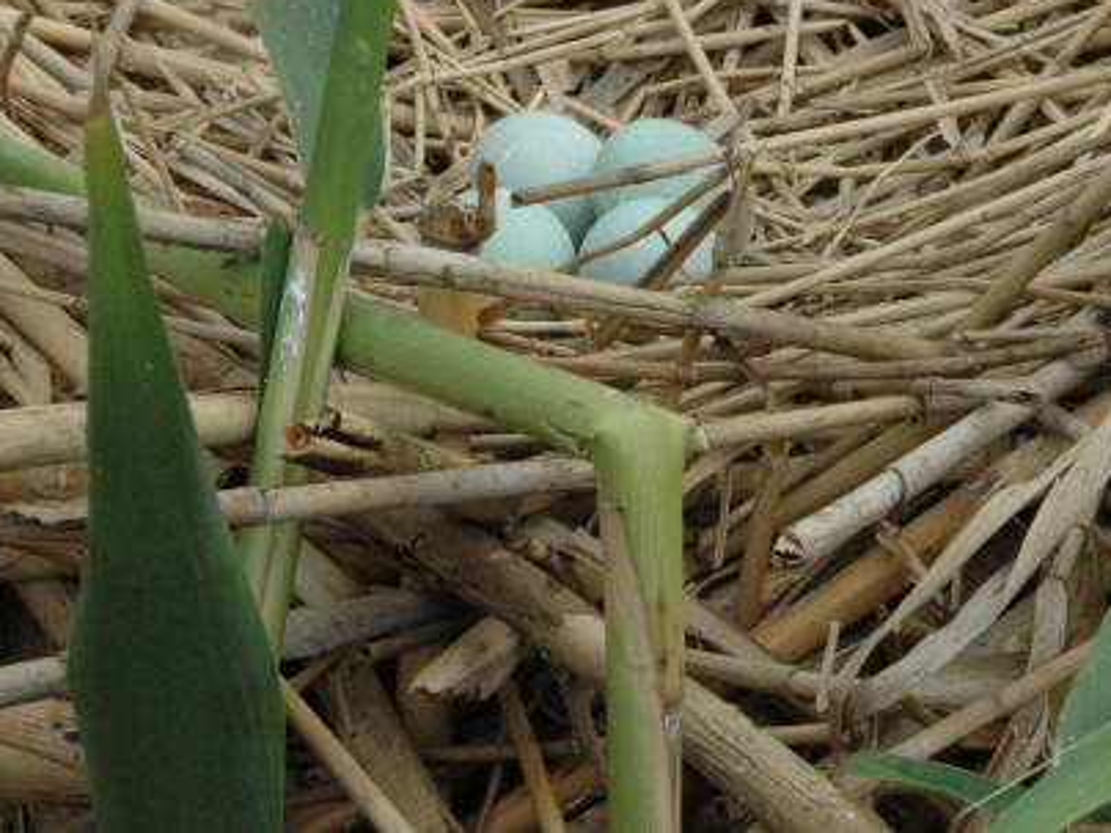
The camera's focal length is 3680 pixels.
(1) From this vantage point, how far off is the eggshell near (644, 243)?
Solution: The eggshell near (644, 243) appears at a camera distance of 1.36 m.
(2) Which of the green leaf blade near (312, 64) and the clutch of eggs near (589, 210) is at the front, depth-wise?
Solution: Of the green leaf blade near (312, 64) and the clutch of eggs near (589, 210), nearest the camera position is the green leaf blade.
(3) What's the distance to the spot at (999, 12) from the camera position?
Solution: The spot at (999, 12) sits 1.52 m from the camera.
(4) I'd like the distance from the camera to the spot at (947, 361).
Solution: The photo places the spot at (947, 361) at a depth of 1.16 m.
